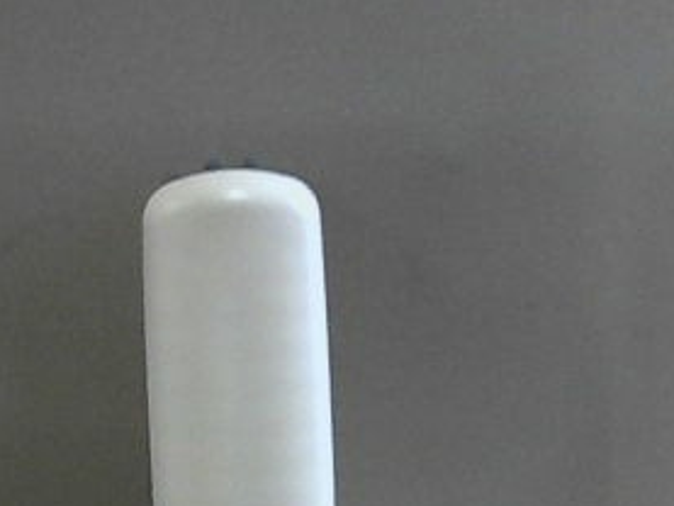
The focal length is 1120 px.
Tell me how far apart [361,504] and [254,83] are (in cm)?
11.7

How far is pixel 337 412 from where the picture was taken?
303mm

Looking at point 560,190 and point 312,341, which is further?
point 560,190

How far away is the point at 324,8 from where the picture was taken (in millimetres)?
301

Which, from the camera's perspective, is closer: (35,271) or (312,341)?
(312,341)

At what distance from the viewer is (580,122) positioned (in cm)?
30.7

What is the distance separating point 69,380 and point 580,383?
13.8 centimetres

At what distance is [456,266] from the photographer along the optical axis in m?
0.30

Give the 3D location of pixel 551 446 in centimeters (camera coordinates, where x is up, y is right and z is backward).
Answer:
(-5.2, 5.8, -30.7)

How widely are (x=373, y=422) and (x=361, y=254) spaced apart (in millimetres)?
45

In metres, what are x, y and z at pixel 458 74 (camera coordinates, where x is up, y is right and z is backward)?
(0.047, 0.032, -0.304)

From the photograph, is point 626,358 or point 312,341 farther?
point 626,358

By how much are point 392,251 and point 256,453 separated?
3.21 inches

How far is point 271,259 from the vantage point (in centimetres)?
24.3

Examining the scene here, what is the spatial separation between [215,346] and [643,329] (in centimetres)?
12.8

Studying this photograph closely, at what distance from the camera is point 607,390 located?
0.31 m

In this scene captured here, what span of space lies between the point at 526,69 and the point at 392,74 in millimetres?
35

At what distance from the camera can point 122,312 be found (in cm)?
29.8

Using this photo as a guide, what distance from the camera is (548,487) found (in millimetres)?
308

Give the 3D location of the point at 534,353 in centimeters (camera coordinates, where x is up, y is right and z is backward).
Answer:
(-2.7, 5.3, -30.7)

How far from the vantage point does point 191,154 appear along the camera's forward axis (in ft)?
0.98
